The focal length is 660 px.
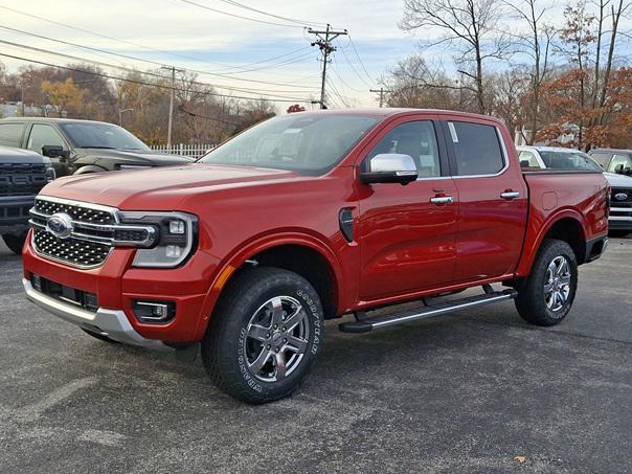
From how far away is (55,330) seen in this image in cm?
535

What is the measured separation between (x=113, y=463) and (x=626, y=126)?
23479 millimetres

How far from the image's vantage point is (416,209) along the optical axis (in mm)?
4785

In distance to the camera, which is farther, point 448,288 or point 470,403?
point 448,288

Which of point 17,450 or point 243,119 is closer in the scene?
point 17,450

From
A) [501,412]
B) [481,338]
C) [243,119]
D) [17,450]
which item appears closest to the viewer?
[17,450]

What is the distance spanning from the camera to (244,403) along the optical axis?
13.1ft

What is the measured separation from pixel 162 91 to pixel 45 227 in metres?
74.2

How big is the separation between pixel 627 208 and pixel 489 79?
16703mm

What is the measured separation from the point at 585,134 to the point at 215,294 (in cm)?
2217

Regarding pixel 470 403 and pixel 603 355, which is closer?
pixel 470 403

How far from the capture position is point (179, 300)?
3.56 m

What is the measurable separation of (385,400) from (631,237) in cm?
1234

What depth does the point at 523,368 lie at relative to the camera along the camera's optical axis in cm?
494

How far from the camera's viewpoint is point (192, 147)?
32.7 metres

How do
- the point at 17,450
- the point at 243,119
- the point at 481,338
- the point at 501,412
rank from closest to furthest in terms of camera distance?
the point at 17,450 → the point at 501,412 → the point at 481,338 → the point at 243,119

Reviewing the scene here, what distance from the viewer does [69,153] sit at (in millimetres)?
10404

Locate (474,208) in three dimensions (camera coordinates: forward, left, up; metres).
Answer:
(5.25, -1.26, 0.23)

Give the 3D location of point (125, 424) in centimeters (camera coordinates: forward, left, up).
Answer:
(364, 106, -104)

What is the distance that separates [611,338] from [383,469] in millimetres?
3530

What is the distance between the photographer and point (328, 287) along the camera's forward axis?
14.5 ft

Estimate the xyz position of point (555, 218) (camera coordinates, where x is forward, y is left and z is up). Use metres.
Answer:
(6.05, -2.19, 0.17)

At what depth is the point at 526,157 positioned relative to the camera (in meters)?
13.7
